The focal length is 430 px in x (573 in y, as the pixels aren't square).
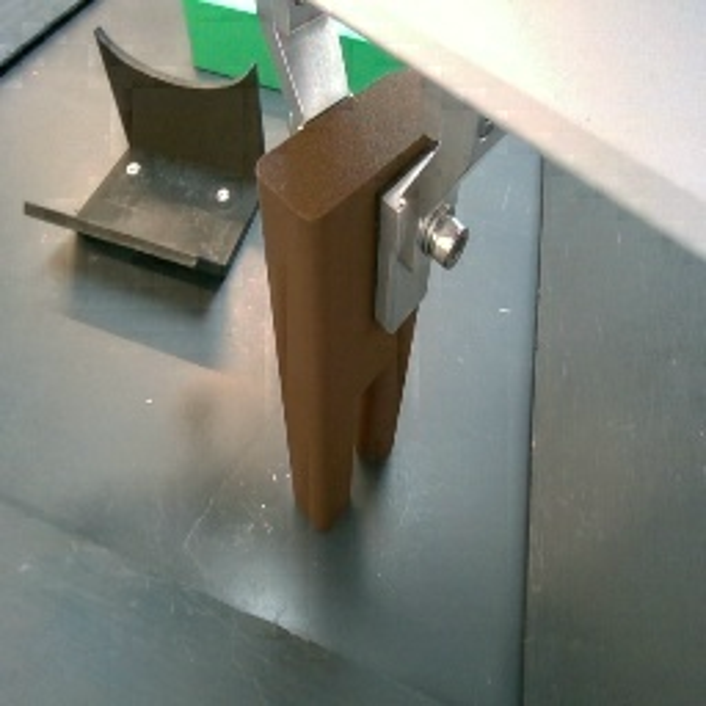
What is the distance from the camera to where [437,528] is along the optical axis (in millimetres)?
221

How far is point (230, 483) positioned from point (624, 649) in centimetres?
18.2

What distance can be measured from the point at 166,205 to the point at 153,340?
89 millimetres

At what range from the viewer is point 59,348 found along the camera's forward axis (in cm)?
26.4

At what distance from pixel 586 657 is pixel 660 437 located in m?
0.08

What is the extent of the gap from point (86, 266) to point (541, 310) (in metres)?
0.31

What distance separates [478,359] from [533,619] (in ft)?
0.38

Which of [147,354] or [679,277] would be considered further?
[147,354]

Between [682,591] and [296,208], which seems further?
[682,591]

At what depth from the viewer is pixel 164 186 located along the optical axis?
0.33m

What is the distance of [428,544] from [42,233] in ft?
1.02

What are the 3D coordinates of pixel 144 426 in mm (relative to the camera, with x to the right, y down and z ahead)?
(-113, 31, 242)

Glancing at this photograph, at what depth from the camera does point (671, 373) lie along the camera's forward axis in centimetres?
19.5

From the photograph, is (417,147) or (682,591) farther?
(682,591)

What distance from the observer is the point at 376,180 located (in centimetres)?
11.4

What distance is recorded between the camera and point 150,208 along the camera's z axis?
314 millimetres

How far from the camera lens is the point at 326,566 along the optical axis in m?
0.21

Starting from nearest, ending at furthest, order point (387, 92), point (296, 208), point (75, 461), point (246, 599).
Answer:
point (296, 208) → point (387, 92) → point (246, 599) → point (75, 461)

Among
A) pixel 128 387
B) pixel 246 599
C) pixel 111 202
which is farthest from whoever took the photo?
pixel 111 202

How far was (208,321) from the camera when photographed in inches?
10.92

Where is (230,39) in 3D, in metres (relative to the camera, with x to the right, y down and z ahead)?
(-0.105, -0.215, 0.391)

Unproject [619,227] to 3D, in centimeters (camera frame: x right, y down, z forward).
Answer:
(16.7, -5.7, 26.0)

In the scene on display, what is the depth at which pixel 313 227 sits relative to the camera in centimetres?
10.7
